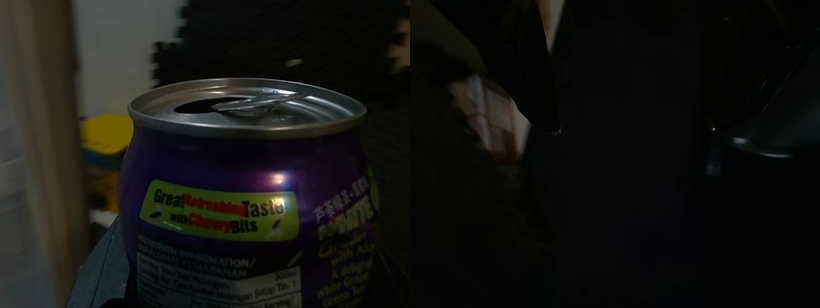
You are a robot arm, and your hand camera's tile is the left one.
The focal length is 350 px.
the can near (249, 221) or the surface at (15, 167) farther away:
the surface at (15, 167)
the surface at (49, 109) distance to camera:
14 inches
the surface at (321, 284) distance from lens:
2 inches
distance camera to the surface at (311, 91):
3 inches
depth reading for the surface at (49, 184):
15 inches
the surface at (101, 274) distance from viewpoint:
3 inches
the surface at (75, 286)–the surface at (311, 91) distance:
3 inches
